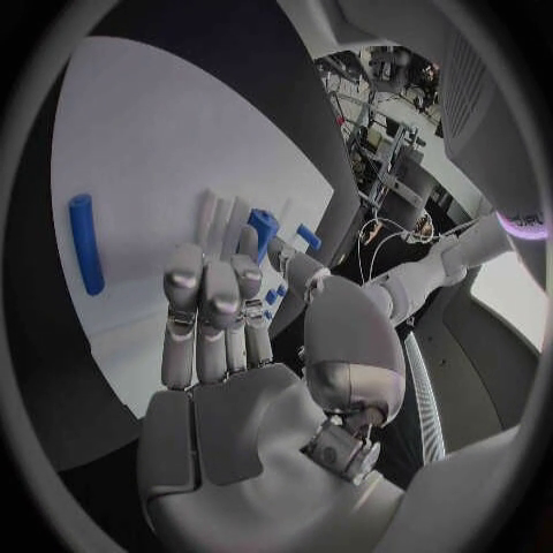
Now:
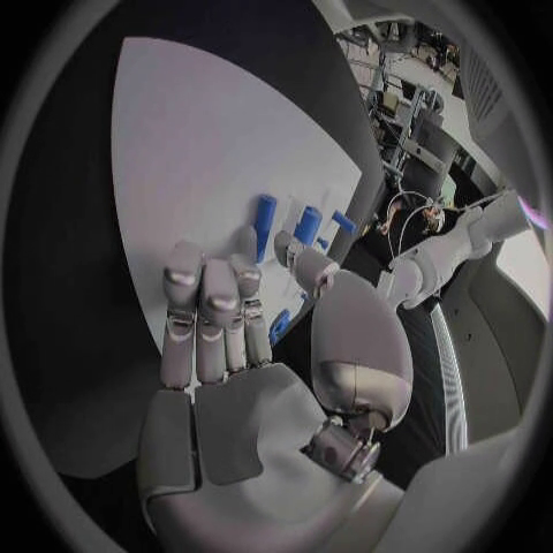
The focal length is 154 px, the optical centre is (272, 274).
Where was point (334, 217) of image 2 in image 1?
[299, 231]
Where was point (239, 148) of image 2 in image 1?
[182, 133]
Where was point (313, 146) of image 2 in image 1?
[272, 148]
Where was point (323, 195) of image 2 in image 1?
[284, 204]
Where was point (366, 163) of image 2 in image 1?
[339, 183]
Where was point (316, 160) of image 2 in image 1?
[275, 164]
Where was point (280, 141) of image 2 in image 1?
[231, 133]
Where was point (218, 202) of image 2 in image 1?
[157, 186]
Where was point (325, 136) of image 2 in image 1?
[287, 140]
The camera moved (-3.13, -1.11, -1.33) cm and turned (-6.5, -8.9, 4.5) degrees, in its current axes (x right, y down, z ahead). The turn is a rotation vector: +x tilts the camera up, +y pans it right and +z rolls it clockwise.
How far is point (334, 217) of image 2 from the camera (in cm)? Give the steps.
Match in image 1: (299, 231)
Lens distortion: too large to triangulate
Depth by eye ≈ 24.9 cm
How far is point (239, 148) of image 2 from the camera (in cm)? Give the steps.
Match in image 1: (182, 133)
Lens distortion: too large to triangulate
Depth by eye ≈ 8.8 cm
